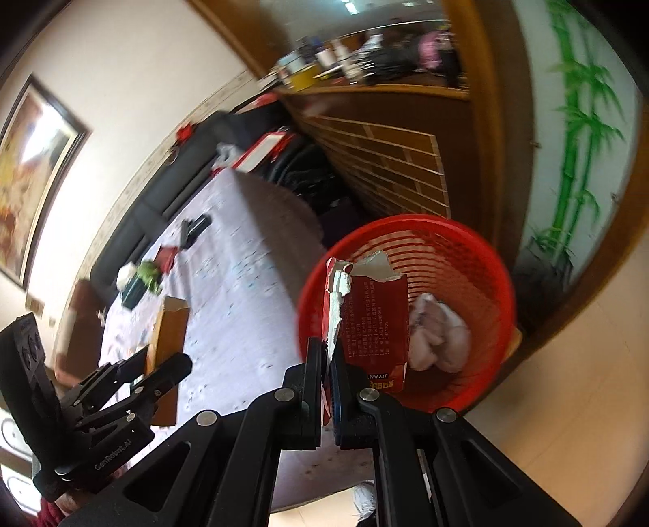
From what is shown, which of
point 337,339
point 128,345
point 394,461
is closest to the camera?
point 394,461

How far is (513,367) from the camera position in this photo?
1.129ft

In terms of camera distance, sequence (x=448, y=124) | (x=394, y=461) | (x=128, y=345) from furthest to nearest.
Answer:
(x=128, y=345) > (x=448, y=124) > (x=394, y=461)

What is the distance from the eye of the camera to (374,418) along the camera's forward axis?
0.231ft

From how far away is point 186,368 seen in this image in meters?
0.138

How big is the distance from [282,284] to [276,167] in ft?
2.945

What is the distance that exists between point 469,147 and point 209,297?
54.3 centimetres

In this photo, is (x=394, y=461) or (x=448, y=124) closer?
(x=394, y=461)

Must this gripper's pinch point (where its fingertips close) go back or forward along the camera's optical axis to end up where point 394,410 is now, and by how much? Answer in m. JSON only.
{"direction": "back", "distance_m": 0.060}

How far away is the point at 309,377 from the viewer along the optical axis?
0.297ft

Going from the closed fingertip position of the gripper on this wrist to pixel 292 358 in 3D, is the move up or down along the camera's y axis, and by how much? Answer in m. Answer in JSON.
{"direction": "down", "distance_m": 0.057}

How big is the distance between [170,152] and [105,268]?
3.488 ft

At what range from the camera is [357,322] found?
0.434ft

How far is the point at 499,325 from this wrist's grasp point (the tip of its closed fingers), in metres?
0.153

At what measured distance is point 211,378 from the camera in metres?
0.334

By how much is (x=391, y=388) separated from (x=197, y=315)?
0.401 m

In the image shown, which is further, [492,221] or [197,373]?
[492,221]

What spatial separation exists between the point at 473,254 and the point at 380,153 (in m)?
0.495

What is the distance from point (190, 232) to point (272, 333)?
0.438 meters

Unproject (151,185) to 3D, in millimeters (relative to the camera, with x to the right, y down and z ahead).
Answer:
(-1174, -656, 1352)

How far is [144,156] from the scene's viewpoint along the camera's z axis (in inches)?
52.05

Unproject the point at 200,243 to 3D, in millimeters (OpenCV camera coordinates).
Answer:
(-297, -91, 565)

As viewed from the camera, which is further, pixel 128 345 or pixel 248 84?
pixel 248 84

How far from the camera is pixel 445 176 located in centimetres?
46.0

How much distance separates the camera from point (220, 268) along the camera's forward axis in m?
0.457

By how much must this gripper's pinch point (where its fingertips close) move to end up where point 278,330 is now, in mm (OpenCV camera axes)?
(-55, 30, 183)

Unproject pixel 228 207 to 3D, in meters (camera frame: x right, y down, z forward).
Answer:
(-0.224, -0.176, 0.563)
